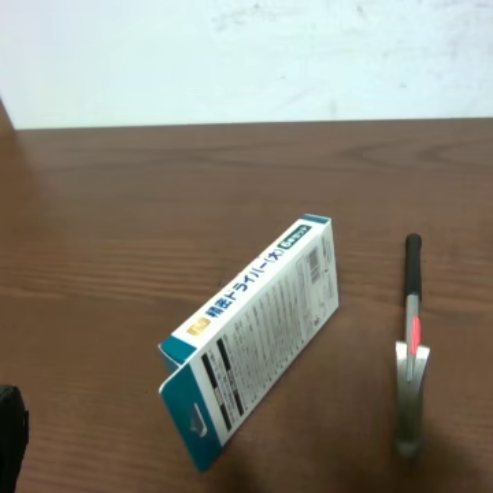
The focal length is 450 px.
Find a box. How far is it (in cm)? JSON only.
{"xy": [230, 349], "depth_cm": 23.0}
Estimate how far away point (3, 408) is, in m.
0.082
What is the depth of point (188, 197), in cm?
47.6
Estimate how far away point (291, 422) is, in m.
0.261
